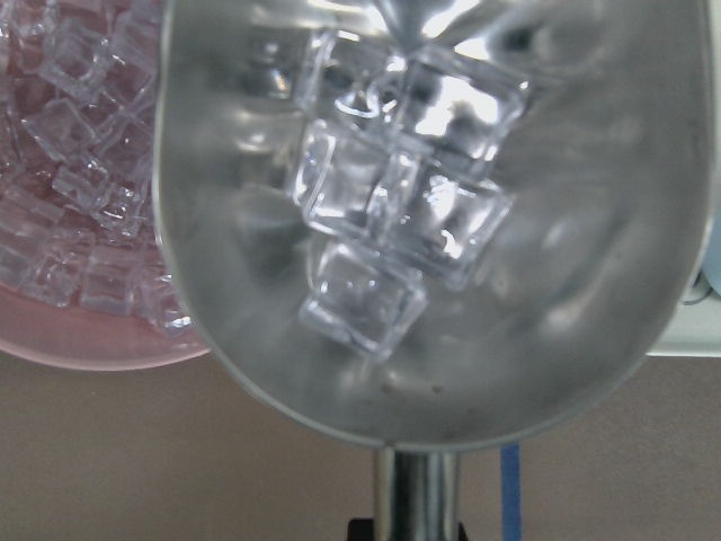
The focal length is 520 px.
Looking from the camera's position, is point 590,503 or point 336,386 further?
point 590,503

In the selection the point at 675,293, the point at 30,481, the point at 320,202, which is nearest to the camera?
the point at 675,293

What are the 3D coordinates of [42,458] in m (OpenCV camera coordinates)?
(-0.183, 0.108, 0.297)

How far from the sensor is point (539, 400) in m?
0.10

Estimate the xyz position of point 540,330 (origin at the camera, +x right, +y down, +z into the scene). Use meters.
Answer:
(0.035, 0.012, 0.102)

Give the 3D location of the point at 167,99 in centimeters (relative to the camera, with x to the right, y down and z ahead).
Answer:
(-4.2, -3.6, 11.1)

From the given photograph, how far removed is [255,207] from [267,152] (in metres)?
0.01

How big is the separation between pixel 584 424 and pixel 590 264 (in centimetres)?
23.1

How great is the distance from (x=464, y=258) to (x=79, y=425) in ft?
0.91

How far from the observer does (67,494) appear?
0.30 metres

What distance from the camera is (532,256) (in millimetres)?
110

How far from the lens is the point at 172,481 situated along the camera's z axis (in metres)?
0.30

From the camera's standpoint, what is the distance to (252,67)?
0.396ft

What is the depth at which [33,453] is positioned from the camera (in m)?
0.30

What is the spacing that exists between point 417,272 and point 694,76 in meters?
0.07

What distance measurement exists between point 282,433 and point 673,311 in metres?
0.24

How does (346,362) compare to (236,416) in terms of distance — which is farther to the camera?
(236,416)

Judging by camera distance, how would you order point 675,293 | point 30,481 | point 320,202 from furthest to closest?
point 30,481
point 320,202
point 675,293

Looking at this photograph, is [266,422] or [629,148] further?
[266,422]

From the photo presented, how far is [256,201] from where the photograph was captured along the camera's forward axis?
0.382 feet

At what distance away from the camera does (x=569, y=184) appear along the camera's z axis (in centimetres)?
11.2

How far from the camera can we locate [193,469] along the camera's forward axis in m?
0.30

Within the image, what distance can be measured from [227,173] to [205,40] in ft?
0.10
